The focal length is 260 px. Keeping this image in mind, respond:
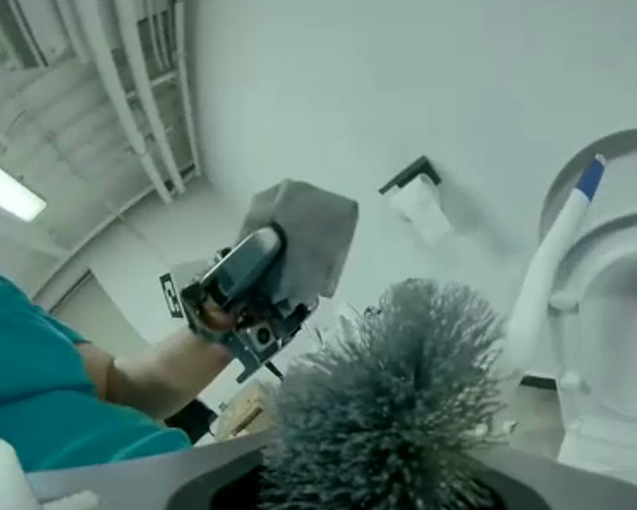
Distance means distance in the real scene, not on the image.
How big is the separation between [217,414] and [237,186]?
2237 mm

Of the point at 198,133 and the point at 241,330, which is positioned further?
the point at 198,133

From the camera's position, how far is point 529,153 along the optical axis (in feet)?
1.60

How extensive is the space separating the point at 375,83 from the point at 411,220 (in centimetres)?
43.5

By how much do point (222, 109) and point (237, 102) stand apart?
25.4cm

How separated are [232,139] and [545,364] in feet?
7.14

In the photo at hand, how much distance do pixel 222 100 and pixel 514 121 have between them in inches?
61.79

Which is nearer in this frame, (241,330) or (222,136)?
(241,330)

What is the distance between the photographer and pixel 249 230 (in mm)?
233

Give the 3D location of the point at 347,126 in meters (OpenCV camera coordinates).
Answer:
(0.094, -0.472, 0.913)

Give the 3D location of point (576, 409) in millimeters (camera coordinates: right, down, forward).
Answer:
(533, 310, 314)

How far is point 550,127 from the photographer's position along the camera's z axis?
1.368 ft

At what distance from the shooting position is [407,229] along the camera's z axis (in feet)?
3.27

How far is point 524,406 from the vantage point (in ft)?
2.60

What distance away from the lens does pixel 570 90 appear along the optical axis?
34.1cm

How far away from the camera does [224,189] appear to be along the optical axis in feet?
8.46

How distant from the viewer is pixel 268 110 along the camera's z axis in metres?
1.22

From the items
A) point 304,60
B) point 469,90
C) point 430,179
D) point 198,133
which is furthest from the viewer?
point 198,133

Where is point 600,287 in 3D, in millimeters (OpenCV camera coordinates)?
(407, 31, 243)

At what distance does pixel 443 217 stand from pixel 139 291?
2891mm

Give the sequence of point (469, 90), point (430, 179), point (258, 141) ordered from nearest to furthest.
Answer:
point (469, 90)
point (430, 179)
point (258, 141)

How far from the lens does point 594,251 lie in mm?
229

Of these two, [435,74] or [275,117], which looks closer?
[435,74]
